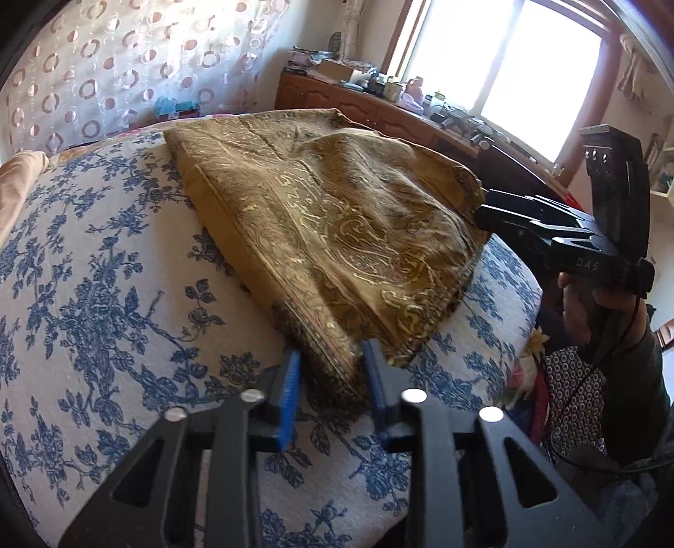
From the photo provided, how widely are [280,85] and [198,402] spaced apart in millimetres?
2403

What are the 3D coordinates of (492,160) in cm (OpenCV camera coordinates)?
(49.2, -37.4, 64.0)

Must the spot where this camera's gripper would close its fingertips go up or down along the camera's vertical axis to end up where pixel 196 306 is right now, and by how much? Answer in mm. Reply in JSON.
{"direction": "up", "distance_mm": 20}

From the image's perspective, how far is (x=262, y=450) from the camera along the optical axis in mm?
63

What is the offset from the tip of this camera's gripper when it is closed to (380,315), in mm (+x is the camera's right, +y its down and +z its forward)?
(24, -16, 2)

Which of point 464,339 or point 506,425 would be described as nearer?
point 506,425

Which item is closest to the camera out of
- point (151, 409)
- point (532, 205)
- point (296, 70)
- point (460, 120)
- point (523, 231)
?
point (151, 409)

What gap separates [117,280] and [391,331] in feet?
0.557

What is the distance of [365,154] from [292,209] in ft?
0.476

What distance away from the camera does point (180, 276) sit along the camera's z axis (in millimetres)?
140

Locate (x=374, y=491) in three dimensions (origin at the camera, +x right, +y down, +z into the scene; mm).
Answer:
(18, 97, 90)

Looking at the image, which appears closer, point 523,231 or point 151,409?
point 151,409

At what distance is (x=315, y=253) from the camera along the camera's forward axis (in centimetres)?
15.3

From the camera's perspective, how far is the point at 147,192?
18.1cm

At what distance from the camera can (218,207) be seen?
15.7 cm

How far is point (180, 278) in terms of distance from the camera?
0.457 feet

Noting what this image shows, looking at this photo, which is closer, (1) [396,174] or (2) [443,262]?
(2) [443,262]

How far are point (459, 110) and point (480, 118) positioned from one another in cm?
22.4

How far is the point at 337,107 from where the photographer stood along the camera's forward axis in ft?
4.748

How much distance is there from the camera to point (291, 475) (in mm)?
88

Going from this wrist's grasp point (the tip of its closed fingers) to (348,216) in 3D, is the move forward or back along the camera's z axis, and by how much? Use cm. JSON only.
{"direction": "forward", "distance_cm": 6.0}

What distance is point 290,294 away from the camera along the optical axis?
0.408 feet

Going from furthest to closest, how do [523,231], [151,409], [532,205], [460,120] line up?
[460,120] → [532,205] → [523,231] → [151,409]

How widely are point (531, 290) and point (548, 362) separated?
0.323 meters

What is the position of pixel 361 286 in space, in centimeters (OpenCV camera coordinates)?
(1.5, 0.3, 14.4)

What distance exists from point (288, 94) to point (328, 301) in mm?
2236

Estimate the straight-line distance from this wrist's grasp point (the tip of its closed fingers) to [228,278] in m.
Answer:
0.076
